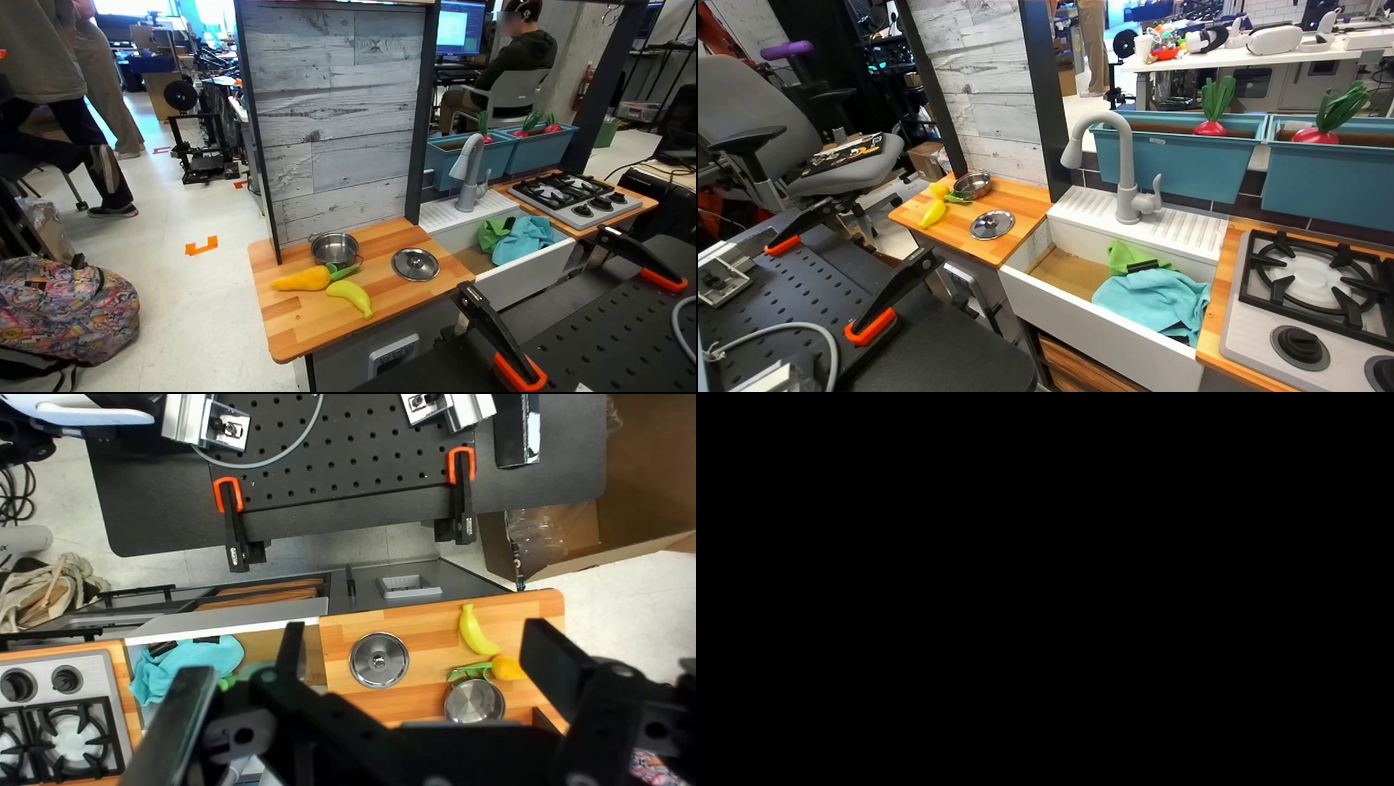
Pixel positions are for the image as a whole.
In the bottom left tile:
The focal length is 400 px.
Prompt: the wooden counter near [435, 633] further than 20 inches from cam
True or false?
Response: True

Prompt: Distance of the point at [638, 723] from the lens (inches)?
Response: 3.5

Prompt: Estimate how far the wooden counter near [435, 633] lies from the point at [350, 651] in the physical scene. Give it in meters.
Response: 0.132

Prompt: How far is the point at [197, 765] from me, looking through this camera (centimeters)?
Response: 8.4

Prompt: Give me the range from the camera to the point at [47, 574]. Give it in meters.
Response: 1.139

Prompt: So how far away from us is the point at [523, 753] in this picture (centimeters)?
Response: 8.7

